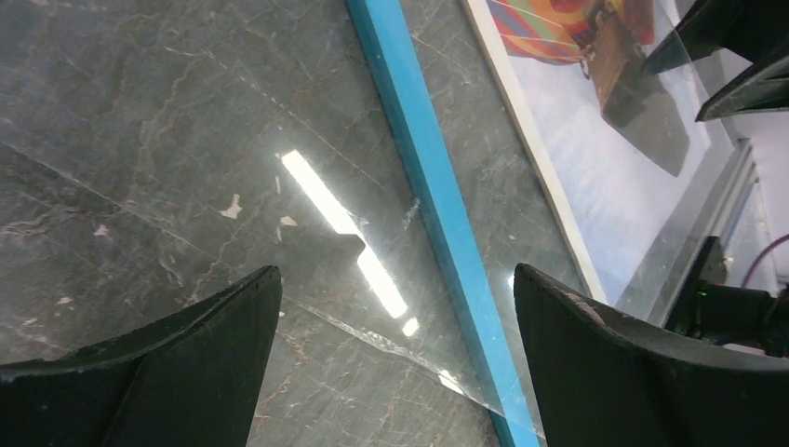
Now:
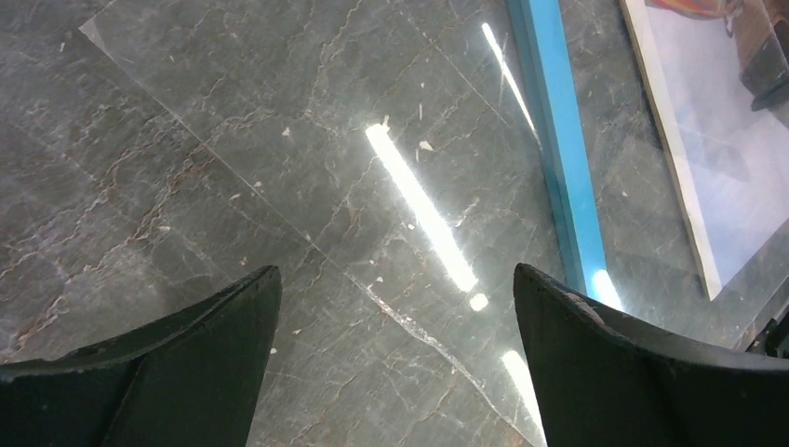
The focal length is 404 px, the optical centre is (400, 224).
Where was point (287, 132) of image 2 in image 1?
[102, 231]
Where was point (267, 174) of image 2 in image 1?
[78, 286]
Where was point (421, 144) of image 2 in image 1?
[282, 221]
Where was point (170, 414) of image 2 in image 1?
on the gripper
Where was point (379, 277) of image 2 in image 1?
hidden
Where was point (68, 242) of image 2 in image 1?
out of view
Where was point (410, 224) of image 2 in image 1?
hidden
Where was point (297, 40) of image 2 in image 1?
[105, 120]
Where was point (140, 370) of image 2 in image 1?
on the gripper
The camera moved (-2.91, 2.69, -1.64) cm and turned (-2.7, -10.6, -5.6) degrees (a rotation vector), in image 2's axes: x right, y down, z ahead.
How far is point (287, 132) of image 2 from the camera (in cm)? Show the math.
Same point in image 1: (102, 231)
Lens distortion: small
Corrected for the turn = (102, 231) rotated by (2.7, 10.6, 5.6) degrees = (206, 190)
Parallax in x = 206 - 287 = -81 px
Pixels from centre = 206 - 400 = -194 px
Depth = (focal length · move right - pixels from centre · move ahead) / parallax = (404 · (-2.91) - (-194) · (-1.64)) / (-81) = (-1175.64 - 318.16) / (-81) = -1493.8 / (-81) = 18.4 cm
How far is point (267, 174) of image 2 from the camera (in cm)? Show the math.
Same point in image 1: (78, 286)
Lens distortion: small
Corrected for the turn = (78, 286) rotated by (2.7, 10.6, 5.6) degrees = (184, 236)
Parallax in x = 184 - 267 = -83 px
Pixels from centre = 184 - 400 = -216 px
Depth = (focal length · move right - pixels from centre · move ahead) / parallax = (404 · (-2.91) - (-216) · (-1.64)) / (-83) = (-1175.64 - 354.24) / (-83) = -1529.88 / (-83) = 18.4 cm
